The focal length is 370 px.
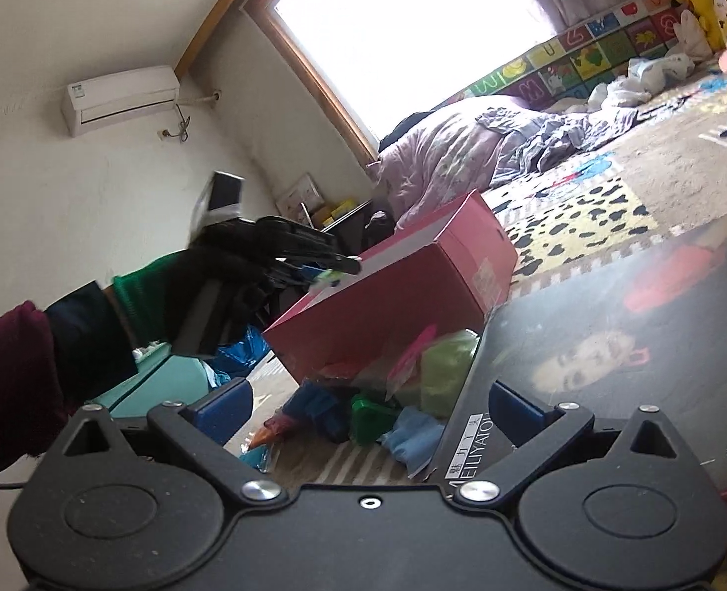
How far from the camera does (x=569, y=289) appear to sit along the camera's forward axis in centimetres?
24.7

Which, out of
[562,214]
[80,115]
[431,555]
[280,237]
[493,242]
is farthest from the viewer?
[80,115]

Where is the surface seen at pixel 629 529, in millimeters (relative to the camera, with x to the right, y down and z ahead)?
(41, 36, 37)

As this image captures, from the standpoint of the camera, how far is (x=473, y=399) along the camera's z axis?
218mm

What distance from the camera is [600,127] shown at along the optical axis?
0.816m

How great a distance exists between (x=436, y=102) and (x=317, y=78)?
2.442ft

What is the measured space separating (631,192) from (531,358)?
354 mm

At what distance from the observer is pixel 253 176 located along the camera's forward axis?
2.432 meters

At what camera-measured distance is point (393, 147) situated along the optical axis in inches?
59.69

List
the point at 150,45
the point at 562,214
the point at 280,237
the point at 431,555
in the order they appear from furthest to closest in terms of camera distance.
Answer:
the point at 150,45
the point at 562,214
the point at 280,237
the point at 431,555

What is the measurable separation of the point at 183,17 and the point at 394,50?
1.407 meters

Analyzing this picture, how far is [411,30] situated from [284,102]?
934 mm

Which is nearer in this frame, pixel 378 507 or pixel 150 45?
pixel 378 507

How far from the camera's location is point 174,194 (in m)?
1.965

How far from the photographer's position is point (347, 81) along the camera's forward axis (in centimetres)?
188.4

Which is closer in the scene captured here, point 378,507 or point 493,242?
point 378,507

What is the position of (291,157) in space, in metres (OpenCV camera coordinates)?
(-0.477, -0.910, 2.289)

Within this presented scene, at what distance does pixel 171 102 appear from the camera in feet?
6.694

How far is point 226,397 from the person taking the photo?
0.107 metres

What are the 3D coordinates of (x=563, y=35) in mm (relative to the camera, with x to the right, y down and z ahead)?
(890, -1170, 1166)

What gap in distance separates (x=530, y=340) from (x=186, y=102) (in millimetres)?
2749

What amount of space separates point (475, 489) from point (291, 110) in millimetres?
2431

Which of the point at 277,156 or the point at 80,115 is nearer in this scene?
the point at 80,115
